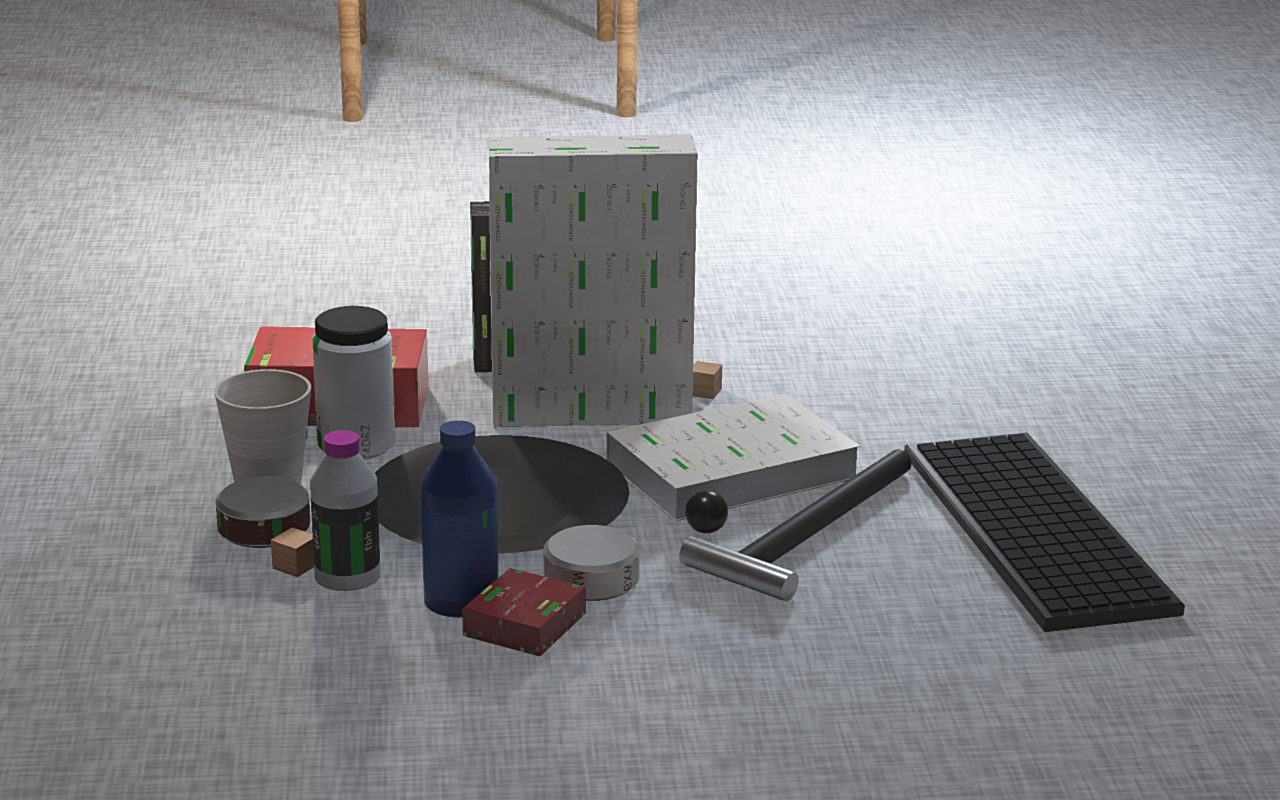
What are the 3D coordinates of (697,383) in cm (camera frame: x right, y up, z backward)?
(6.0, 1.7, -250.4)

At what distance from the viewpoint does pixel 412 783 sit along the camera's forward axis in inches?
72.87

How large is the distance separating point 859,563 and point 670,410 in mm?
339

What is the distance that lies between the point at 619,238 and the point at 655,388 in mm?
166

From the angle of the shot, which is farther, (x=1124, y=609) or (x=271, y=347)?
(x=271, y=347)

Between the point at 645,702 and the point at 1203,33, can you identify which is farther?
the point at 1203,33

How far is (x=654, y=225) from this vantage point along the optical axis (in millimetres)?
2359

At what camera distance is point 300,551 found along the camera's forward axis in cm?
214.2

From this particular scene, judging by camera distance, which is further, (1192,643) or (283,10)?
(283,10)

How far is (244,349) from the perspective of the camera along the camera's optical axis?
102.81 inches

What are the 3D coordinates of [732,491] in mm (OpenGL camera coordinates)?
(87, -86, -2274)

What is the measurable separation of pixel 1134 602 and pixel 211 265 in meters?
1.24

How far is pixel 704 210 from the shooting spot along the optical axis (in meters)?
3.03

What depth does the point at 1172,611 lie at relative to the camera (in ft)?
6.87

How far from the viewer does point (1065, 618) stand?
81.48 inches

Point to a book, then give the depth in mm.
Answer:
[732, 454], 2306 mm

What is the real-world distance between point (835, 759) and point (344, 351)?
0.69 meters

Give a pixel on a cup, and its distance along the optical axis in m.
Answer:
(264,422), 2.245 m

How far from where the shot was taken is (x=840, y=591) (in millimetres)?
2134
